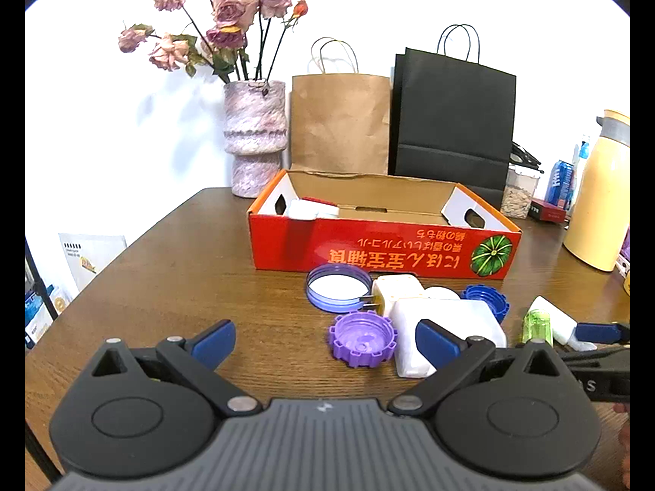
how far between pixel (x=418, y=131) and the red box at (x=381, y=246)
It's about 31.2 centimetres.

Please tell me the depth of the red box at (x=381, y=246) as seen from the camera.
Approximately 30.1 centimetres.

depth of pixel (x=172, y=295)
27.4 centimetres from the camera.

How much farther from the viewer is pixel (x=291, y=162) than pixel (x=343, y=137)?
It's 9.4 centimetres deeper.

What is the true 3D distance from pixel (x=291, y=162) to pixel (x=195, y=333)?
That's roughly 49.0 centimetres.

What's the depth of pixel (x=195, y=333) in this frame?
Maybe 22.9 centimetres.

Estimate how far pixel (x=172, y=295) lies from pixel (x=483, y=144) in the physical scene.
That's roughly 59.3 centimetres.

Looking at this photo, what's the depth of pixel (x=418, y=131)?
Depth: 48.4 centimetres.

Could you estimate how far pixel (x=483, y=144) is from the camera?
Maybe 47.9 centimetres.

